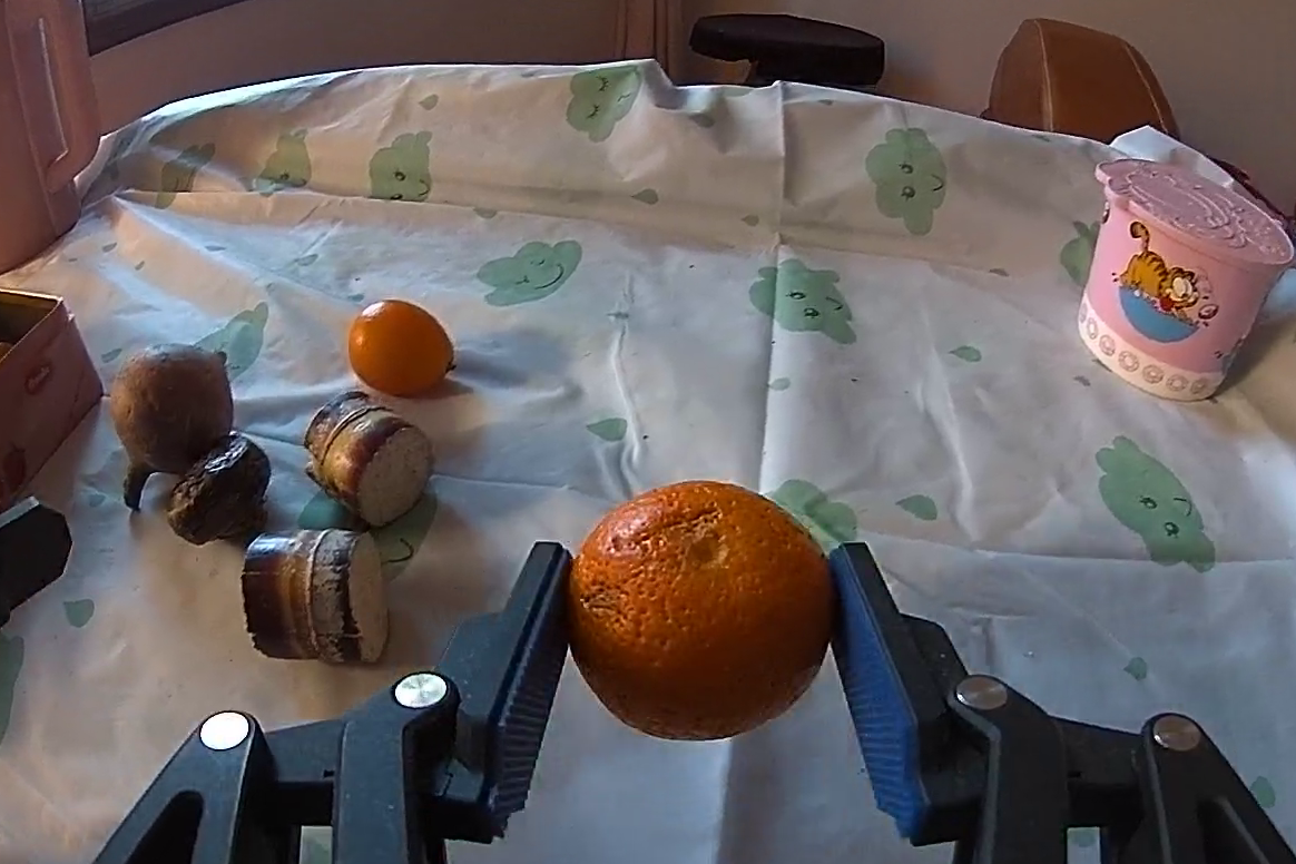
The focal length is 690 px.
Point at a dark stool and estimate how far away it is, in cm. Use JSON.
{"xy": [783, 49], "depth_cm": 178.2}
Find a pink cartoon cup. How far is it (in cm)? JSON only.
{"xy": [1190, 255], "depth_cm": 22.0}
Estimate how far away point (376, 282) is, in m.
0.295
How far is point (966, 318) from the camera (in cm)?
29.3
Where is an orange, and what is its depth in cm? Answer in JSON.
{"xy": [702, 601], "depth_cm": 9.7}
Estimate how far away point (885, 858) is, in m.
0.119
